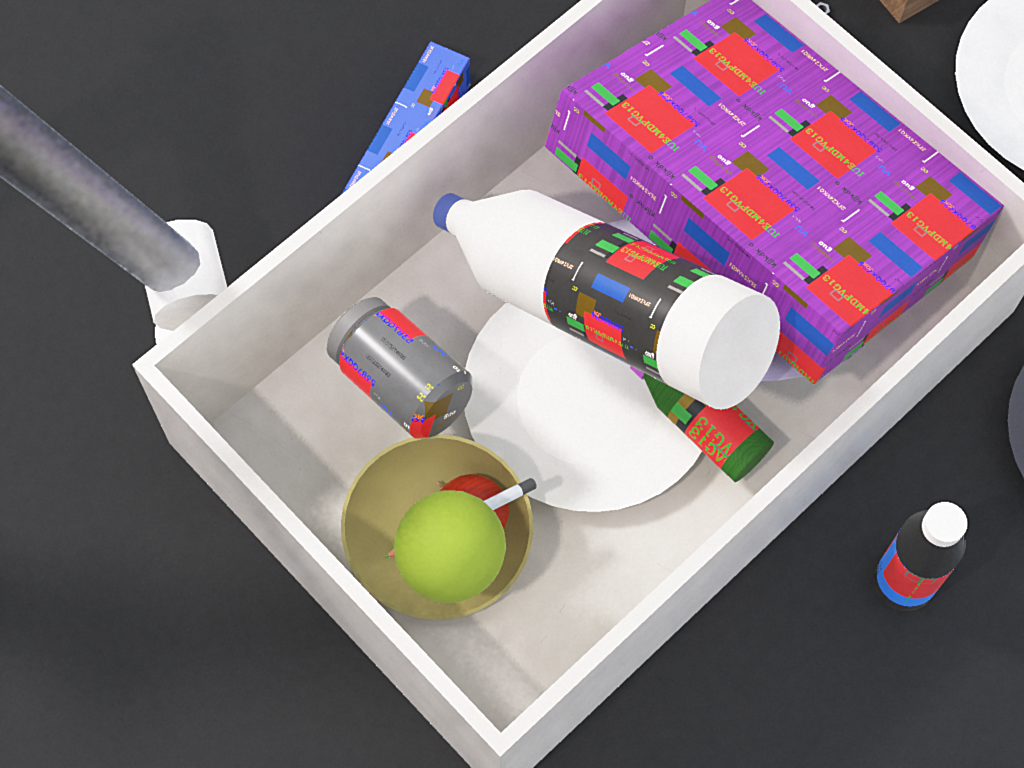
1. Can you measure the jar at (x=400, y=367) to the box at (x=772, y=176)? Answer in a sentence.
It's about 0.32 m.
2. Could you estimate how far the bottle at (x=921, y=557) is from the camera? Answer in a sentence.
The camera is 1.41 m from the bottle at (x=921, y=557).
3. Estimate the camera's range to the box at (x=772, y=176). Answer in a sentence.
I'd say 1.47 m.
4. For this image, determine the depth of the jar at (x=400, y=367). Answer in a sentence.
It's roughly 1.43 m from the lens.
